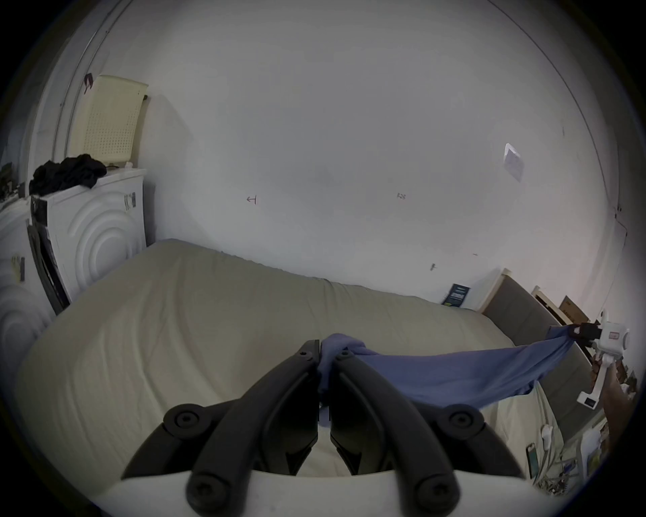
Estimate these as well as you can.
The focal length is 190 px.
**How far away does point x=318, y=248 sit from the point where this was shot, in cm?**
approx. 89 centimeters

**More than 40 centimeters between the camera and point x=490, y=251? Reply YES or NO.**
YES

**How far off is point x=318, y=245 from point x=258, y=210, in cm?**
approx. 32 centimeters

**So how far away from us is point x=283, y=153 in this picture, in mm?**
approx. 715 millimeters

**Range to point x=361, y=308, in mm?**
approx. 749 millimeters

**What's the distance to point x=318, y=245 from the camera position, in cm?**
approx. 89 centimeters

